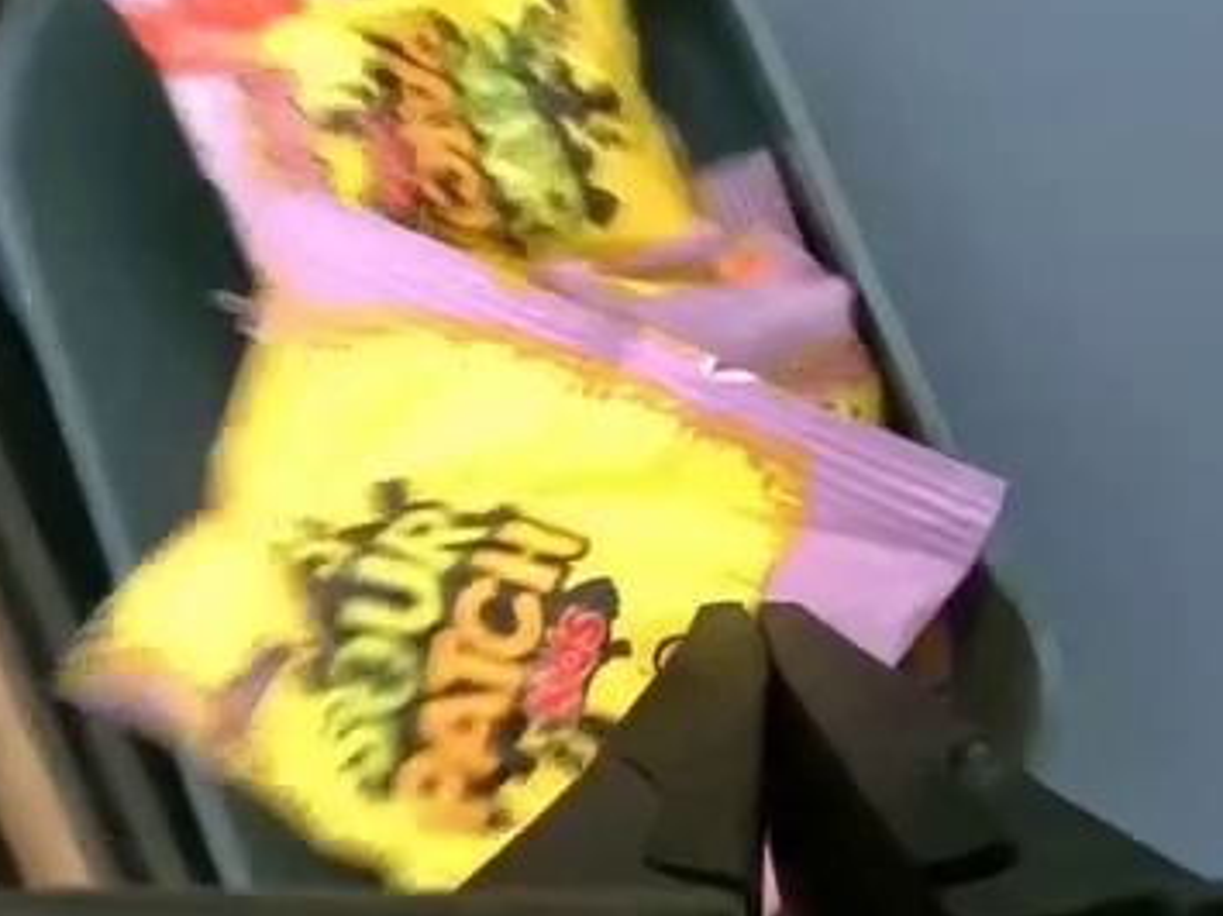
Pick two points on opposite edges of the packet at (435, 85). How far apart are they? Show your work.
True size ≈ 5.9 cm
Opposite edges: (190, 140), (634, 42)
Apparent size = sqrt((634 - 190)^2 + (140 - 42)^2) = 455 px
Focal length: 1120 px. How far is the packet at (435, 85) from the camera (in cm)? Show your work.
Depth = focal length * true size / apparent size = 1120 * 5.9 / 455 = 14.5 cm
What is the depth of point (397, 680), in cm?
13.4
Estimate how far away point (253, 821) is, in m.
0.14
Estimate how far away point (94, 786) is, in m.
0.20
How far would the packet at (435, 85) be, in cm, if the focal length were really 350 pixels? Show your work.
Depth = focal length * true size / apparent size = 350 * 5.9 / 455 = 4.5 cm
